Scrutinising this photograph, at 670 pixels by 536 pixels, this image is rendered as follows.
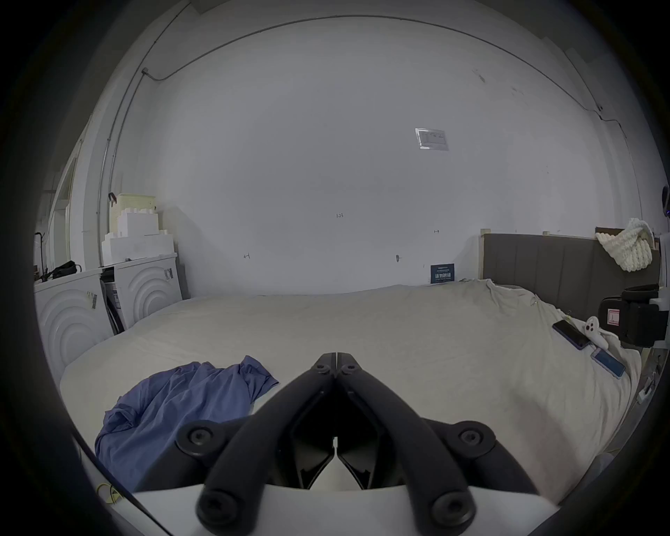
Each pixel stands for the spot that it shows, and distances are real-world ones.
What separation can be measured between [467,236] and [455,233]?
0.338ft

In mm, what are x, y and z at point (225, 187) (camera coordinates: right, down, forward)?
(-778, -576, 1189)

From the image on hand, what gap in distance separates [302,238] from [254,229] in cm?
33.2

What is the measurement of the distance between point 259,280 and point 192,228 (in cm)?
70.9

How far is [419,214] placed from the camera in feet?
3.717

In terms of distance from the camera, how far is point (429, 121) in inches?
39.91

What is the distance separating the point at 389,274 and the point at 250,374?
3.279 feet

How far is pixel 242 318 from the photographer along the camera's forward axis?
0.801 meters

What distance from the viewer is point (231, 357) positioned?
504 millimetres

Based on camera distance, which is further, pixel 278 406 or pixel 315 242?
pixel 315 242

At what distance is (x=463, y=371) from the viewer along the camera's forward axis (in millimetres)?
370

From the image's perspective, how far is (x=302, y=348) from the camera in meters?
0.564

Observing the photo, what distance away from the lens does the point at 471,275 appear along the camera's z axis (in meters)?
1.162

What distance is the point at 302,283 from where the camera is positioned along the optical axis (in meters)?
1.254

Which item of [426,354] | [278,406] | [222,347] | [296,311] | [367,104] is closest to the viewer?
[278,406]

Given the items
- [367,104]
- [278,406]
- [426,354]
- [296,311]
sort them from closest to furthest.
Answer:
[278,406] → [426,354] → [296,311] → [367,104]

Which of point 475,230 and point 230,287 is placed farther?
point 230,287

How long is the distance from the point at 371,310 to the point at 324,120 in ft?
3.965

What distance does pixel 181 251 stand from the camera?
1.294 metres

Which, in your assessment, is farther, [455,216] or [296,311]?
[455,216]

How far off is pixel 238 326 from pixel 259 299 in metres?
0.384

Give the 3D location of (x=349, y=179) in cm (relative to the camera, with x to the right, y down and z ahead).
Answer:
(8.3, -54.4, 113.3)

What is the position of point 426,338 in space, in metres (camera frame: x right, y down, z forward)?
(0.280, 0.215, 0.547)
